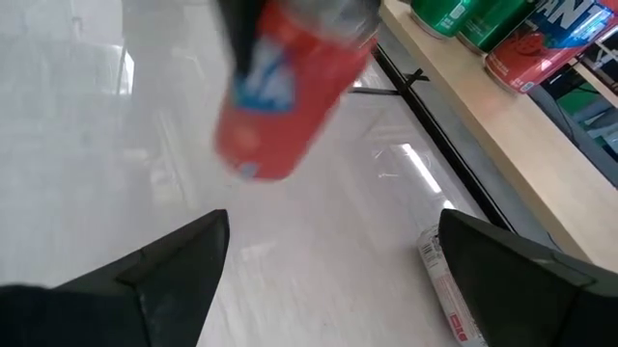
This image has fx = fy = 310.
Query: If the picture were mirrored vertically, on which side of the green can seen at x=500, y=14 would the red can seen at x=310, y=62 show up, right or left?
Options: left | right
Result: left
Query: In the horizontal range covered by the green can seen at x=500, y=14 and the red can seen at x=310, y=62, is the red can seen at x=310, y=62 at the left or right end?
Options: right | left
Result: left
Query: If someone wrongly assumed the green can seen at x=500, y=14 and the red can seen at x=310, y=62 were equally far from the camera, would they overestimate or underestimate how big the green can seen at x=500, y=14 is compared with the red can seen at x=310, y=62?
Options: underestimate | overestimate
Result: underestimate
